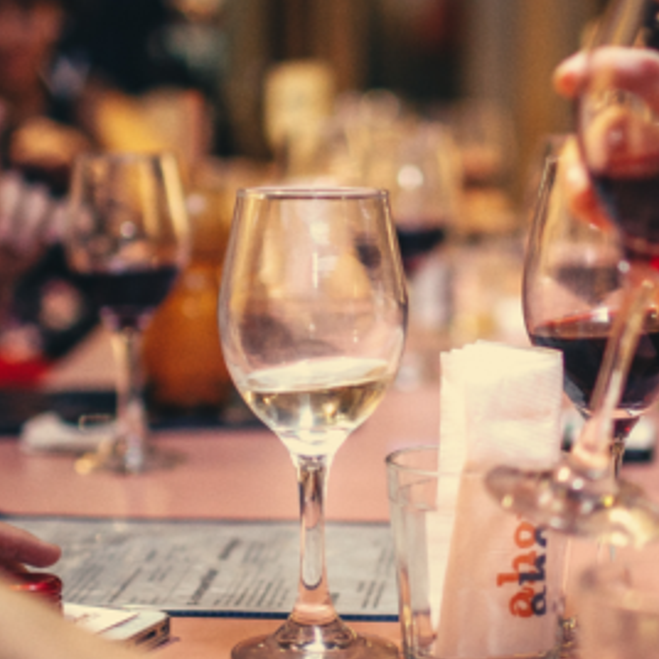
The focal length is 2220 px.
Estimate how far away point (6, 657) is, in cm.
59.8
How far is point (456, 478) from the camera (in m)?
0.79
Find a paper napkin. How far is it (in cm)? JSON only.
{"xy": [470, 517], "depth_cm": 79.2}
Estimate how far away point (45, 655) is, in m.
0.60
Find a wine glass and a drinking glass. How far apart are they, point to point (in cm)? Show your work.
Wine glass: pixel (586, 318), depth ≈ 90.1 cm
Drinking glass: pixel (313, 379), depth ≈ 82.1 cm
Difference across the image ≈ 11.0 cm
Depth difference = 90.1 − 82.1 = 8.0 cm
Straight-line distance = √(difference across the image² + depth difference²) = √(11.0² + 8.0²) = 13.6 cm
